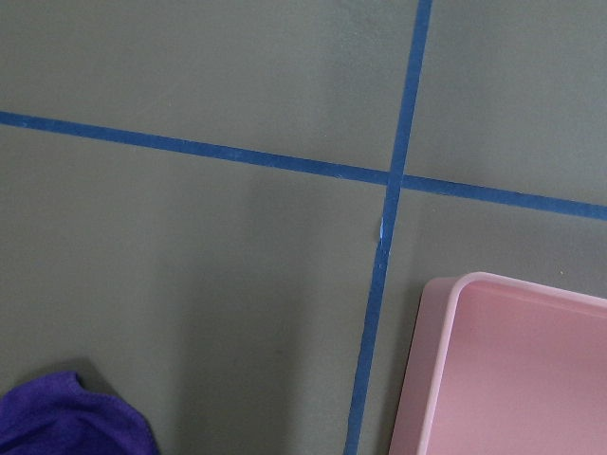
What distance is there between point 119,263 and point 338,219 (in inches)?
6.65

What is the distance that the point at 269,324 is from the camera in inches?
12.77

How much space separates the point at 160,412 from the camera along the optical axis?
0.327m

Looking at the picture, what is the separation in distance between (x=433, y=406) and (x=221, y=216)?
195 millimetres

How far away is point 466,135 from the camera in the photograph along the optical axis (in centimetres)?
32.1

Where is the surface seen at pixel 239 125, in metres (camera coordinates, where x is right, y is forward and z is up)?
(-0.049, 0.332, 0.076)

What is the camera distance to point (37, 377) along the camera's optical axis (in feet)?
1.099

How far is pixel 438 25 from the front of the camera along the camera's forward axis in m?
0.325

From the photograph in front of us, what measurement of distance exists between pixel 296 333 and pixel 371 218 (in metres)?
0.101

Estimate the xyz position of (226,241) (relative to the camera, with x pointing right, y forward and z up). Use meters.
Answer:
(-0.059, 0.329, -0.011)

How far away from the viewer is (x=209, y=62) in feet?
1.100

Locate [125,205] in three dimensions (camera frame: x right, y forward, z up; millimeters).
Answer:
(-137, 335, 16)

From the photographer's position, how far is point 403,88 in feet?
1.066

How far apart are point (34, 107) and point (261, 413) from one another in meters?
0.294

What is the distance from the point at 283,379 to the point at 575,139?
0.901ft

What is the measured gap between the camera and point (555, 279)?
0.313 metres

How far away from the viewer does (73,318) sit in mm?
334

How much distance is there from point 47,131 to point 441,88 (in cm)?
30.3
